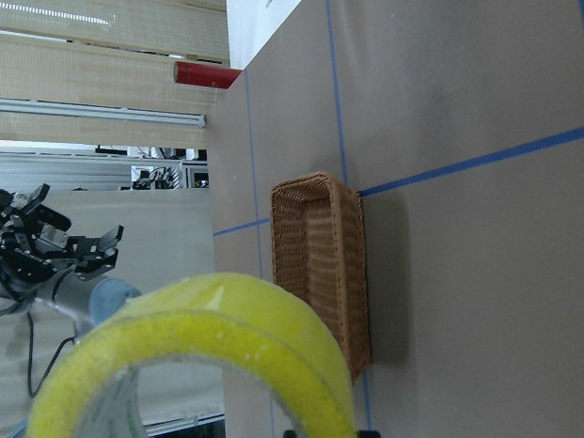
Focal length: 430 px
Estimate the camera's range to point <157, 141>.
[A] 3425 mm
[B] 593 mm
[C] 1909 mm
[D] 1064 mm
[C]

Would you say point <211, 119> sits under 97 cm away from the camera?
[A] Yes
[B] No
[B]

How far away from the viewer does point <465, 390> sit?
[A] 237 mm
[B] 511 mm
[B]

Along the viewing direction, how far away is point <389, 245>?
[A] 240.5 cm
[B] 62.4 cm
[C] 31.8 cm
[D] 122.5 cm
[B]

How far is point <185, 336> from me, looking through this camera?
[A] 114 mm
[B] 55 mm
[A]

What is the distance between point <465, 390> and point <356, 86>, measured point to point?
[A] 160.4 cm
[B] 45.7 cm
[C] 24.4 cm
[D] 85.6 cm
[B]

